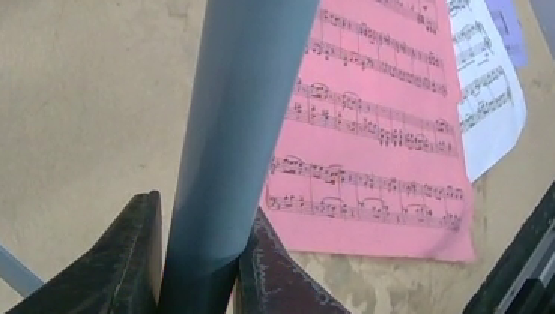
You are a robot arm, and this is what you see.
<question>Seen from the camera, which is farther off, pixel <80, 161> or pixel <100, 284>?</question>
<answer>pixel <80, 161></answer>
<question>Can you tell how far pixel <185, 232> is from the camera in metres? Leave out the unit.</question>
<answer>0.098</answer>
<question>Estimate depth: pixel <113, 90>. (in metres) Leave out the unit.</question>
<answer>0.294</answer>
<question>how far is it pixel <217, 301> to pixel <187, 12>
(in metres) Leave out the unit.</question>
<answer>0.268</answer>
<question>How far would I have to move to get from pixel <185, 232> to pixel <80, 161> in a straight line in metres? Leave out the unit.</question>
<answer>0.193</answer>
